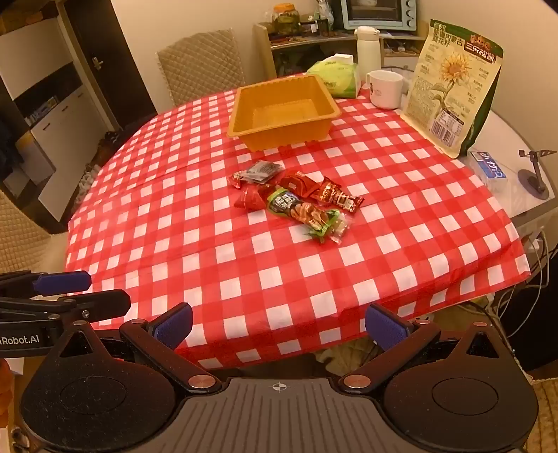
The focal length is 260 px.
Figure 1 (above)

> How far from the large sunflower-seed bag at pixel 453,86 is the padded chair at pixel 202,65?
It's about 1.251m.
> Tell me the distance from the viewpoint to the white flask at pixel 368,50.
The depth is 0.595m.
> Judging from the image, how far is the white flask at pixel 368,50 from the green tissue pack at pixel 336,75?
0.151m or so.
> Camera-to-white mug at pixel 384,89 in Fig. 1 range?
0.525m from the camera.
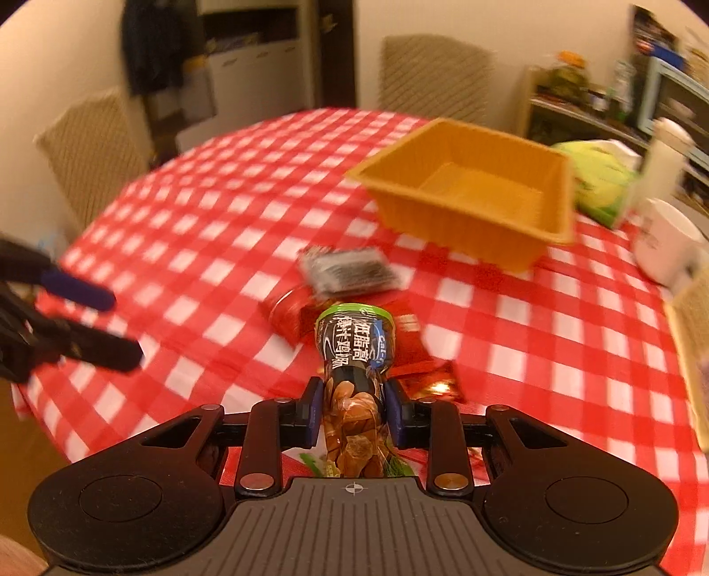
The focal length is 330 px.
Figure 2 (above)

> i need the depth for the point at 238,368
0.232m, roughly.
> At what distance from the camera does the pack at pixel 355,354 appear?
0.152m from the camera.
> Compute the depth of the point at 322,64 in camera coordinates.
Approximately 2.660m.
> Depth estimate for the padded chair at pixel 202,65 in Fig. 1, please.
Its depth is about 1.186m.
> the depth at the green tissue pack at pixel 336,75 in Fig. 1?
Somewhere near 0.594m.
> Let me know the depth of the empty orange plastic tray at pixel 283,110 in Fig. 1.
Maybe 0.634m.
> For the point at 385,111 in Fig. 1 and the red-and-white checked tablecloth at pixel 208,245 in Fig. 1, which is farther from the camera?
The point at 385,111 in Fig. 1, I'd say.
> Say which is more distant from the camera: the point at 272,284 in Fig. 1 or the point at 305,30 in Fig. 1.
The point at 305,30 in Fig. 1, I'd say.
